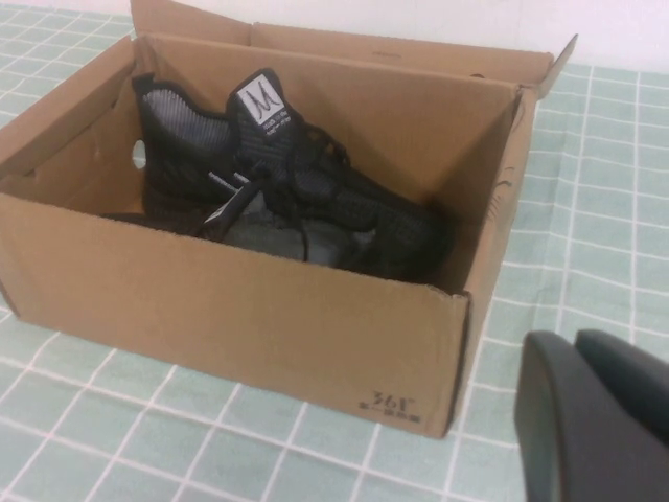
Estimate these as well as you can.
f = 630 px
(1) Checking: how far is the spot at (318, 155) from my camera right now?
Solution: Roughly 19.0 inches.
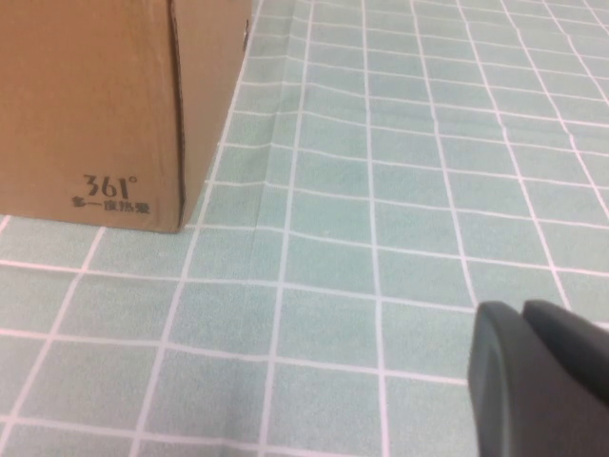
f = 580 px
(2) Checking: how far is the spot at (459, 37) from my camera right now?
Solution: Roughly 20.0 inches.
